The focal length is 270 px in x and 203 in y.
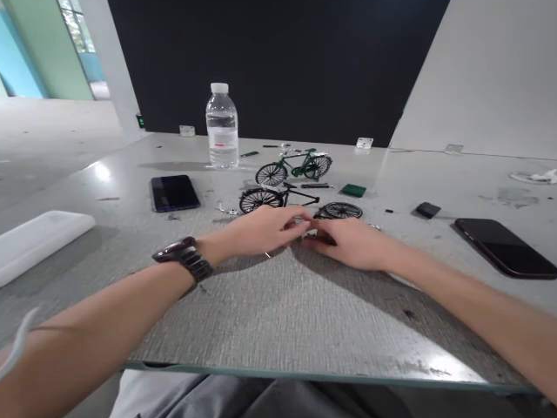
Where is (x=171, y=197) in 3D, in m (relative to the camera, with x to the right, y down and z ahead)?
(-0.196, -0.027, 0.493)

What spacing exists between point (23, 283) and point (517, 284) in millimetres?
592

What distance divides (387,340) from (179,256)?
23.2 centimetres

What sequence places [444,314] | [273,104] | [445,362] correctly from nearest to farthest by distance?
1. [445,362]
2. [444,314]
3. [273,104]

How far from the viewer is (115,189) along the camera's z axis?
52.4cm

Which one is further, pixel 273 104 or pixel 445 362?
pixel 273 104

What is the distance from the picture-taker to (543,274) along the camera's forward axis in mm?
358

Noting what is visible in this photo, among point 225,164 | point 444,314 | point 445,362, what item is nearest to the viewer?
point 445,362

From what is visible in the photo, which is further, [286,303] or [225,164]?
[225,164]

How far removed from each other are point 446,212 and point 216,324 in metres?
0.466

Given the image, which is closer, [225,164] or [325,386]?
[325,386]

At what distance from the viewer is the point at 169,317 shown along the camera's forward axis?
0.884 feet

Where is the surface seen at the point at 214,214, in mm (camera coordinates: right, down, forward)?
(-108, 12, 453)

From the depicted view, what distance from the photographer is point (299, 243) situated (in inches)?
15.15

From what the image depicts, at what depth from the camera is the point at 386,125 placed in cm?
82.7

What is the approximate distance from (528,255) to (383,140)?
602 millimetres

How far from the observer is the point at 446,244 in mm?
410

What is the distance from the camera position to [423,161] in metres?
0.776

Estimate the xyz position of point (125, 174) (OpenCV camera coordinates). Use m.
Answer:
(-0.331, -0.098, 0.586)

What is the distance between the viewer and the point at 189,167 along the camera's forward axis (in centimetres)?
63.1

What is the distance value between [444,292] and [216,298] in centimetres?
23.5

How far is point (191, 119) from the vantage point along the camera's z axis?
87.5 centimetres

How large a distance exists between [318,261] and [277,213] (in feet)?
0.334
